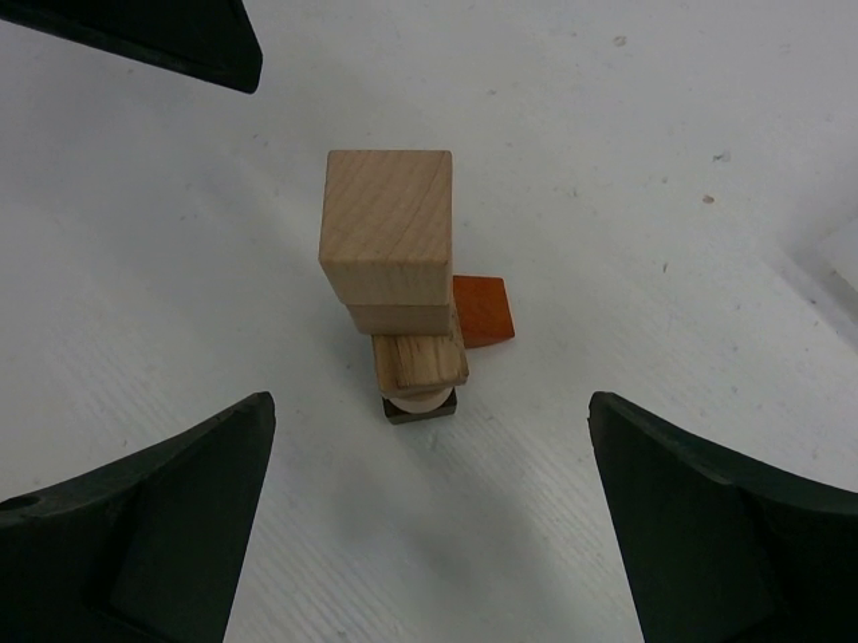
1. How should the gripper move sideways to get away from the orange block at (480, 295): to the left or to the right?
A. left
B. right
A
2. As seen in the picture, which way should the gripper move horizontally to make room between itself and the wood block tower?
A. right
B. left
A
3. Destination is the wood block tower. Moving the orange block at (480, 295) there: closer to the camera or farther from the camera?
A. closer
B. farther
A
